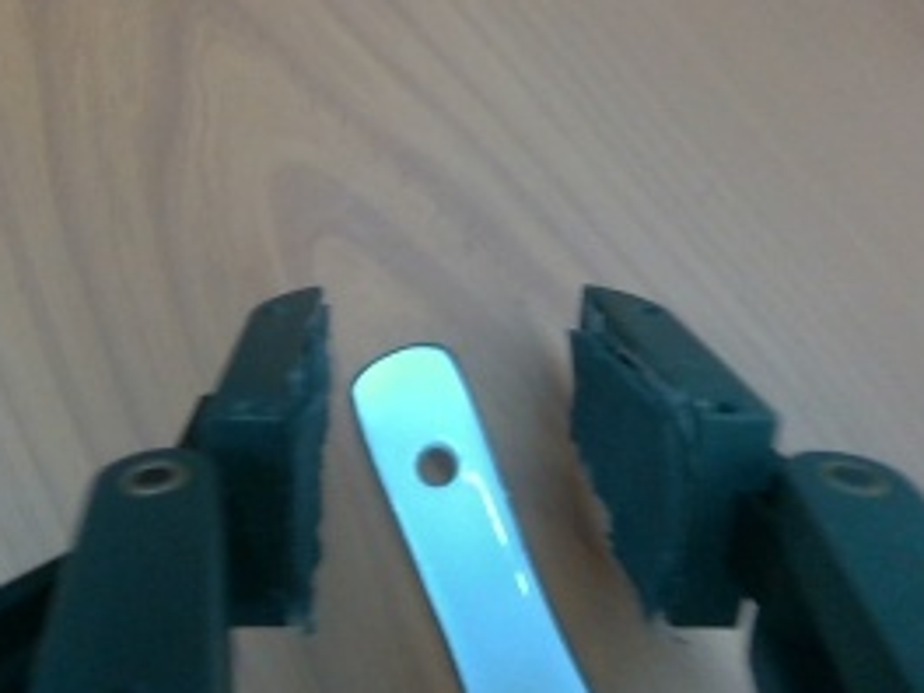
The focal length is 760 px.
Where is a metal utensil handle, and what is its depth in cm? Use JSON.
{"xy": [470, 533], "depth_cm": 11.6}
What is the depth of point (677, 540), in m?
0.072
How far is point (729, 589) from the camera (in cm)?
7.3
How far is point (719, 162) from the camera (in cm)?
13.0
